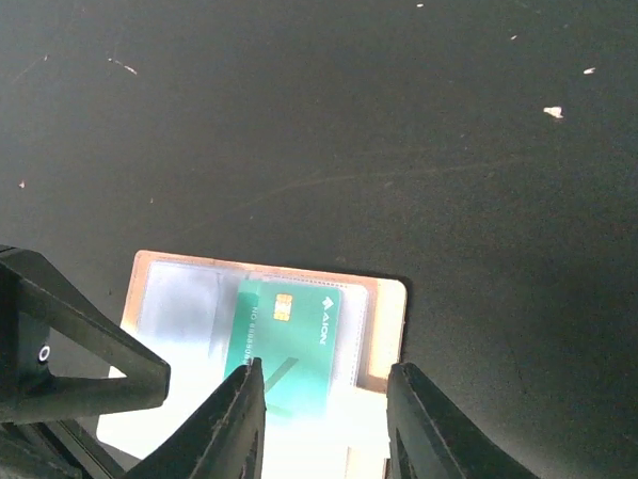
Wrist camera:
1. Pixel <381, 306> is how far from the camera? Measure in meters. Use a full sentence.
The camera is separated from pixel <381, 306> by 0.166 m.
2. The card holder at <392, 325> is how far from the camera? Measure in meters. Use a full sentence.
The camera is separated from the card holder at <392, 325> by 0.162 m.
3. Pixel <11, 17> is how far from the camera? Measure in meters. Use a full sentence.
The camera is separated from pixel <11, 17> by 0.405 m.
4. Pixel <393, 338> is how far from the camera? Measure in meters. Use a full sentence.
The camera is separated from pixel <393, 338> by 0.161 m.
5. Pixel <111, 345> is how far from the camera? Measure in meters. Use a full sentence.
The camera is separated from pixel <111, 345> by 0.145 m.
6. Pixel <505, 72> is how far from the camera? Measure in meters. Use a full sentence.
The camera is separated from pixel <505, 72> by 0.164 m.
